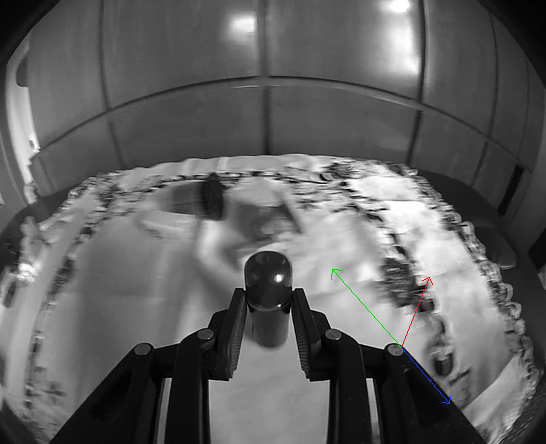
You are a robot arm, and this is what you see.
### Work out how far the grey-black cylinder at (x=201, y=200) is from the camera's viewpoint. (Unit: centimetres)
approximately 21.8cm

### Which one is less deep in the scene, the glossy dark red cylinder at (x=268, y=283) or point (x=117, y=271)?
the glossy dark red cylinder at (x=268, y=283)

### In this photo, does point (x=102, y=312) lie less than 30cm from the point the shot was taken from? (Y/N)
Y

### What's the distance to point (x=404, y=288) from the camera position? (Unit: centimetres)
approximately 16.9cm

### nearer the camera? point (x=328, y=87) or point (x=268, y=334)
point (x=268, y=334)

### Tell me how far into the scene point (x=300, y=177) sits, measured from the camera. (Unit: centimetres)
approximately 32.7cm

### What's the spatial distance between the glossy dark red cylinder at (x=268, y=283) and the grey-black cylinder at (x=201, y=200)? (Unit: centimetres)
approximately 14.9cm

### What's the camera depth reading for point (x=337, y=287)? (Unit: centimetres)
approximately 17.9cm

